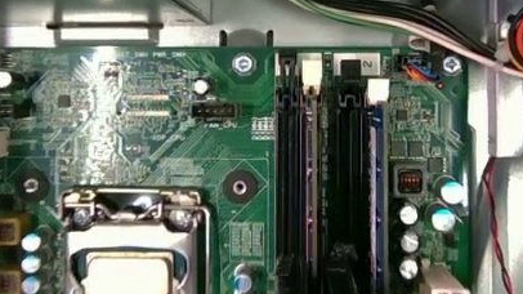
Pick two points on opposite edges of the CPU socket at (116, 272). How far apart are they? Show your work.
Real span ≈ 5.0 cm
Edge pixels: (66, 274), (210, 271)
Span in the image = √((210 − 66)² + (274 − 271)²) = 144 px
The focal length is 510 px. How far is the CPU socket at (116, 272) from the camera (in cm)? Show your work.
Depth = focal length × real span / span in the image = 510 × 5.0 / 144 = 17.7 cm
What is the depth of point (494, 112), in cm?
18.4
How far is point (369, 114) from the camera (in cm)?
16.0
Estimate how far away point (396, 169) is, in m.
0.172
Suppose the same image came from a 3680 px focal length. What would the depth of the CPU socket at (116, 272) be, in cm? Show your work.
Depth = focal length × real span / span in the image = 3680 × 5.0 / 144 = 127.8 cm
